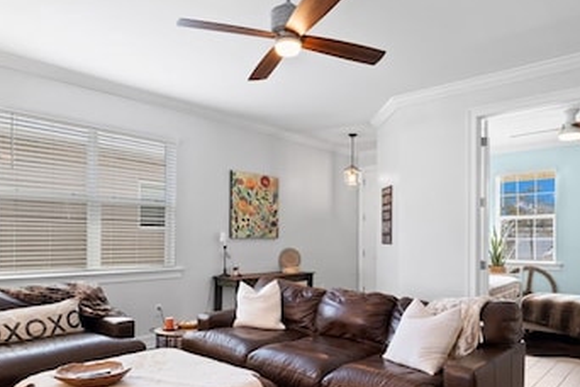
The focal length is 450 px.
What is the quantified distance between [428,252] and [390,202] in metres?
0.92

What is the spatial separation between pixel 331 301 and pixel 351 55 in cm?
187

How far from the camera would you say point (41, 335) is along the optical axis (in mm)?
3324

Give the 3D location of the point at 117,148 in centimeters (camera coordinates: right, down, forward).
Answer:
(-182, -45, 476)

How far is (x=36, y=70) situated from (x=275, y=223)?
3.38 meters

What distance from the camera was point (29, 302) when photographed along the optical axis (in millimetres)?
3582

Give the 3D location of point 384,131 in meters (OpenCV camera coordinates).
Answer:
(1.18, -0.74, 5.77)

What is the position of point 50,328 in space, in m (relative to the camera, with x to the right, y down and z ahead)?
(-1.88, 1.07, 3.38)

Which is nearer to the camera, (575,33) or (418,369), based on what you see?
(418,369)

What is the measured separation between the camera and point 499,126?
6116mm

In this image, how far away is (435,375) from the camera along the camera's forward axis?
8.19 ft

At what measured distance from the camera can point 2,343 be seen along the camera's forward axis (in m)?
3.12

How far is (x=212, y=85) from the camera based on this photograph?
4689 millimetres

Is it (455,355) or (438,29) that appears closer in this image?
(455,355)

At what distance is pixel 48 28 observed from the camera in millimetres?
3472

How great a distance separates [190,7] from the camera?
316 cm

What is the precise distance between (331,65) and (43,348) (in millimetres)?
3286

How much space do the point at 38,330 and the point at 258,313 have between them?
5.65ft

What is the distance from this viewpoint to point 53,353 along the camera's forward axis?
2.99 metres

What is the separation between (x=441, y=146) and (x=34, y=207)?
4038 millimetres

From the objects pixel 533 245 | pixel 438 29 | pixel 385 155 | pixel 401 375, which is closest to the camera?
pixel 401 375

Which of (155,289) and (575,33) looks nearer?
(575,33)

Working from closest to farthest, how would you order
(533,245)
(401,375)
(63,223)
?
(401,375), (63,223), (533,245)
